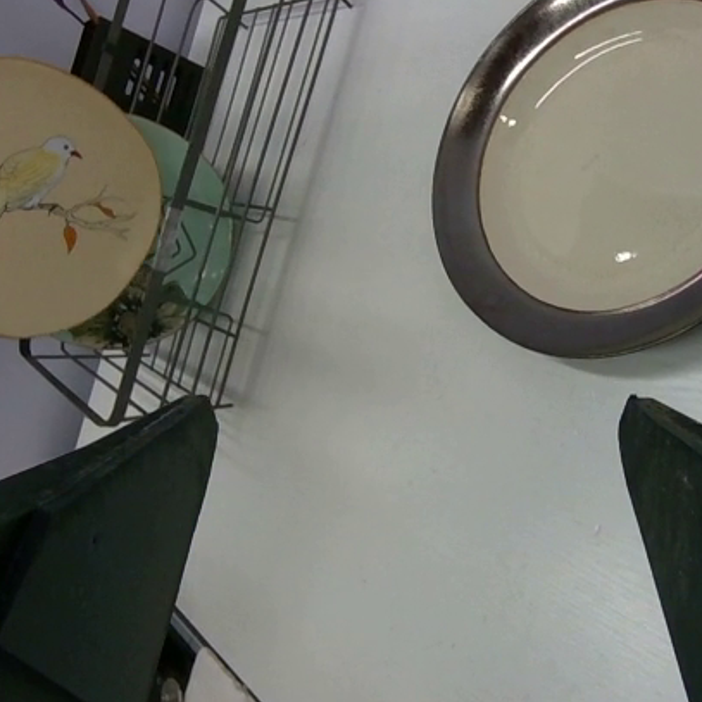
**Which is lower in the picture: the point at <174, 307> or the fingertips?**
the fingertips

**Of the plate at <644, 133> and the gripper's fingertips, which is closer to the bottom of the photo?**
the gripper's fingertips

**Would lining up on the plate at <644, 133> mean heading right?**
yes

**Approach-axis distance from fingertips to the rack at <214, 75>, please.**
362 mm

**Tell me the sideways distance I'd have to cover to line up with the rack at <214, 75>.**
144 mm to the left

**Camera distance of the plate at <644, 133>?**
341 mm

